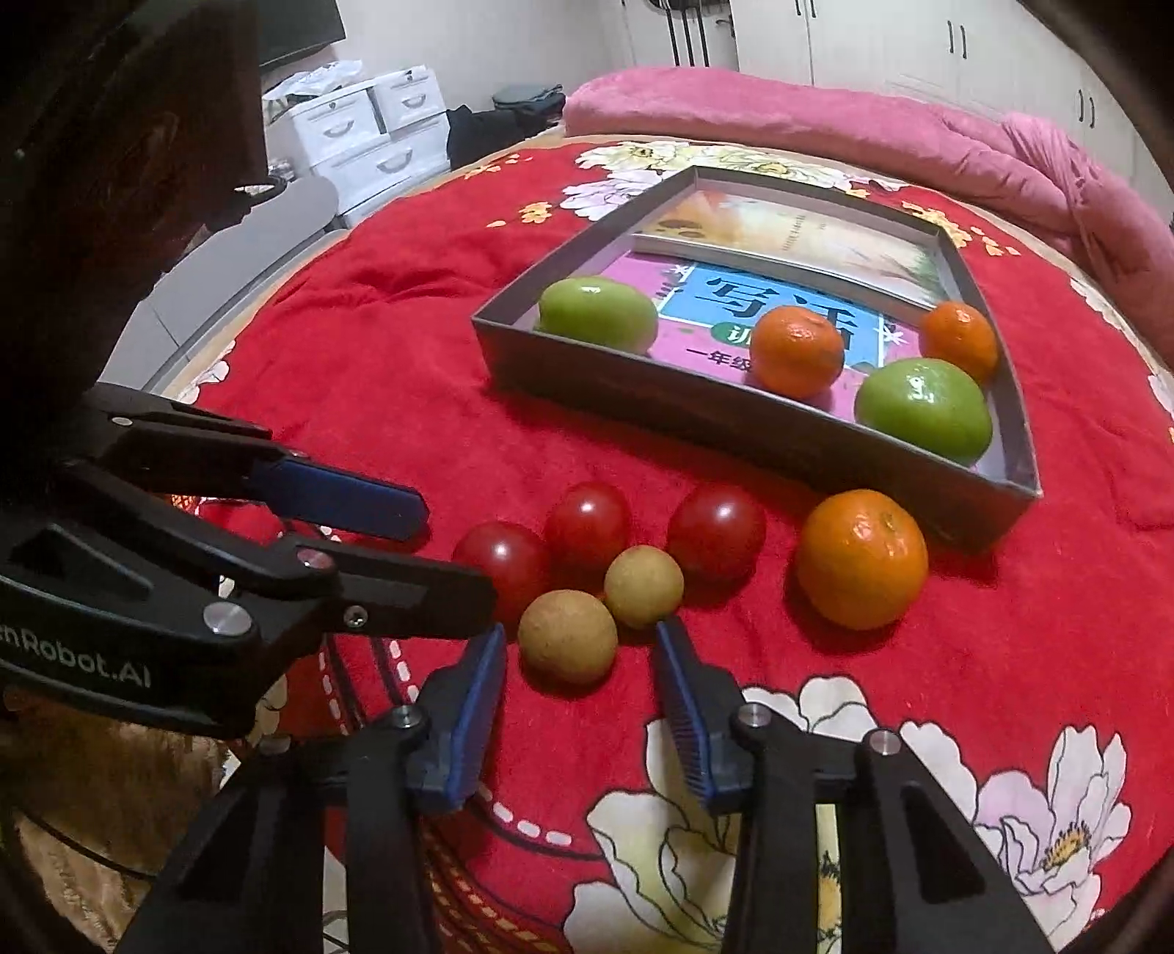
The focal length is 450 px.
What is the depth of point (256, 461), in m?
0.108
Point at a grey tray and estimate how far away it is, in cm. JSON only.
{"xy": [963, 505], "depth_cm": 10.6}
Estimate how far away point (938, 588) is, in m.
0.111
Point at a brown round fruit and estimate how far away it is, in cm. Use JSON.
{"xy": [569, 641], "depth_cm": 11.2}
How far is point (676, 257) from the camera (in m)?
0.242
